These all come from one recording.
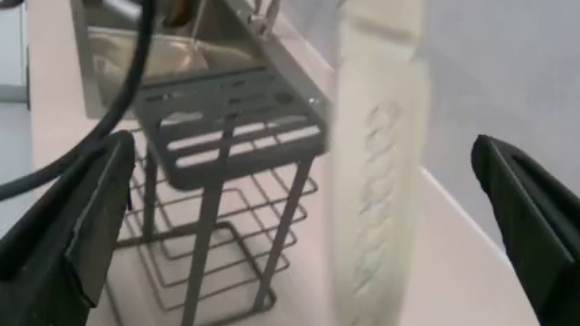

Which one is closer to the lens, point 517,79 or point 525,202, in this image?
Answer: Point 525,202
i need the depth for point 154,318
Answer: 16.9 inches
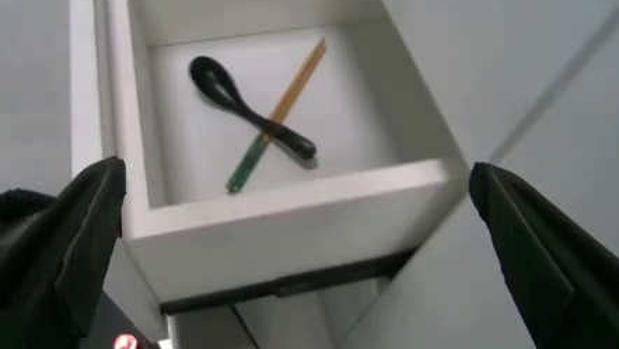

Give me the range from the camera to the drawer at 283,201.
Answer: 10.8 inches
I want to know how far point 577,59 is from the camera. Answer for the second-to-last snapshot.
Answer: 21.6 inches
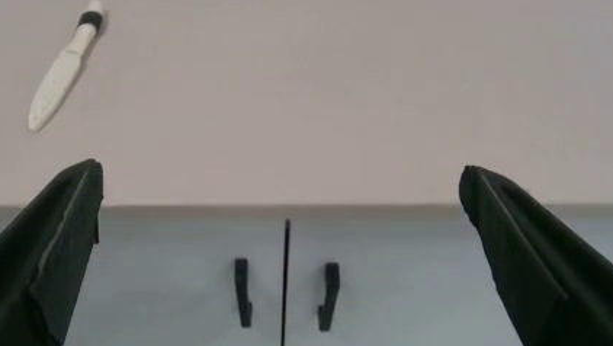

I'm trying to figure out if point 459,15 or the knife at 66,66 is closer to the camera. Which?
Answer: The knife at 66,66
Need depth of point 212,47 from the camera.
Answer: 19.0 inches
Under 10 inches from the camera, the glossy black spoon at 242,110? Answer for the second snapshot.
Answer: Nope
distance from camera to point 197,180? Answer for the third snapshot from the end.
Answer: 11.3 inches
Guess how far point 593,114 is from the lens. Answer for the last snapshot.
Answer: 17.4 inches
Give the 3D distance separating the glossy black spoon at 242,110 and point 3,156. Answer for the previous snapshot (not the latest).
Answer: 29.9 inches
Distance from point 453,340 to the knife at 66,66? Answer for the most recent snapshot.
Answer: 20.0 inches
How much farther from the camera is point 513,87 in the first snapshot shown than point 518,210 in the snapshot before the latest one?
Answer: 20.2 inches
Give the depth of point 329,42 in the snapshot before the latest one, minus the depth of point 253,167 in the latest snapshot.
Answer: 7.9 inches
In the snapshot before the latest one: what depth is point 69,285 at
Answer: 3.2 inches
